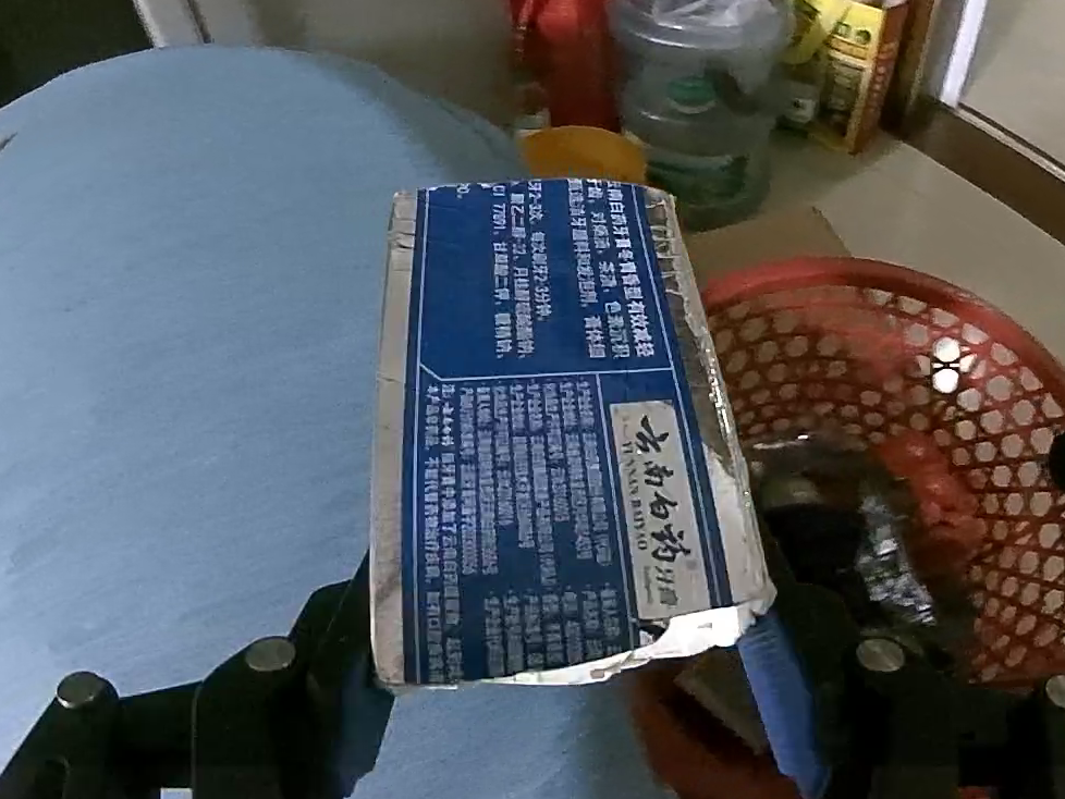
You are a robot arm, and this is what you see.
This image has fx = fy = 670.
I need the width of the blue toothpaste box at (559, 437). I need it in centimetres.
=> 5.4 centimetres.
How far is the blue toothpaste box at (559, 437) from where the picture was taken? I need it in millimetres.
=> 98 millimetres.
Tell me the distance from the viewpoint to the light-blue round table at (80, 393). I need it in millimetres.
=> 219 millimetres.
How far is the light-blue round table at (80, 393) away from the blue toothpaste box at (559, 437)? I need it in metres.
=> 0.230 metres.
